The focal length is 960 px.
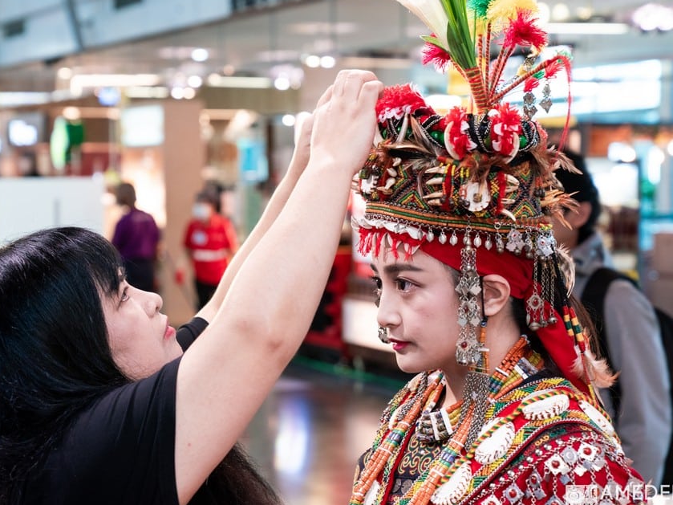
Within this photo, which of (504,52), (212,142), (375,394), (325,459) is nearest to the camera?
(504,52)

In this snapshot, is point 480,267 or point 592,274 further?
point 592,274

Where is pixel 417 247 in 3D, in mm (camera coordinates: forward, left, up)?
(1527, -129, 8)

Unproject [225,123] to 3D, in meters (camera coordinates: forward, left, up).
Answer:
(16.31, 1.91, 2.21)

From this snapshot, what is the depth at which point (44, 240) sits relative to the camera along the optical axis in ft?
4.67

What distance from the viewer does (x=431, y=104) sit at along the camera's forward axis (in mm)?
1548

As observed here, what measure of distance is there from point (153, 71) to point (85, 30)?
1317 mm

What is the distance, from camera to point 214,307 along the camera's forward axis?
187 cm

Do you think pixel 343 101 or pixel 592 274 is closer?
pixel 343 101

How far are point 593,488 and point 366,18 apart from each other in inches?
284

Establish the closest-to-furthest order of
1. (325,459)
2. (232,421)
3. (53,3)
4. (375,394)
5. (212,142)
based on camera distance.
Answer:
(232,421)
(325,459)
(375,394)
(53,3)
(212,142)

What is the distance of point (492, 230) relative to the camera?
1.50 metres

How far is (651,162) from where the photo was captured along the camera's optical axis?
1352 centimetres

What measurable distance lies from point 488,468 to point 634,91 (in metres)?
12.4

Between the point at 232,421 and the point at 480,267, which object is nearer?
the point at 232,421

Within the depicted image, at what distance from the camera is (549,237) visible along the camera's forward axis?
5.09 feet

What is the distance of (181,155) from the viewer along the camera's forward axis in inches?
476

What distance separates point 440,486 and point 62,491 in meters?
0.58

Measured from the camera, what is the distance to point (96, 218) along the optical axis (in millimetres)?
4933

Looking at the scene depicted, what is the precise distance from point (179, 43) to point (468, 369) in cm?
1064

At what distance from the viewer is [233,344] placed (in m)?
1.18

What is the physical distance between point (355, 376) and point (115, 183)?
5.43 m

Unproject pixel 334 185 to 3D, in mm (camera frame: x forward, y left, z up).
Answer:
(1235, 2, 87)
